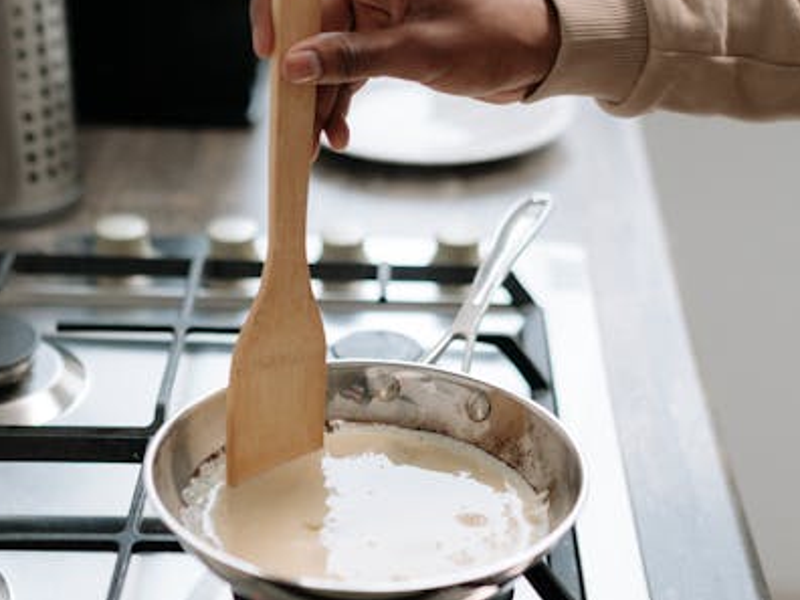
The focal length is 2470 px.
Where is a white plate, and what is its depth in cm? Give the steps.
Position in the image: (447, 126)
Opposite edges: (326, 144), (566, 126)
Span in pixels = √((566 − 326)² + (144 − 126)²) = 241 px
Physical span ≈ 17.2 cm
Depth = focal length × physical span ÷ span in pixels = 2470 × 17.2 ÷ 241 = 176.3 cm
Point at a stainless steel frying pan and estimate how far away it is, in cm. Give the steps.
Position in the image: (398, 409)
Opposite edges: (192, 554), (532, 401)
Span in pixels = √((532 − 192)² + (554 − 401)²) = 373 px
Physical span ≈ 18.2 cm
Depth = focal length × physical span ÷ span in pixels = 2470 × 18.2 ÷ 373 = 120.5 cm
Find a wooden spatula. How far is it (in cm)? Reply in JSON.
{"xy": [285, 289], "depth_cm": 120.6}
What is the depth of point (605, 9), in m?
1.265
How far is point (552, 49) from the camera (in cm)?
125.2
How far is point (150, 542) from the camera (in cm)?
120.2
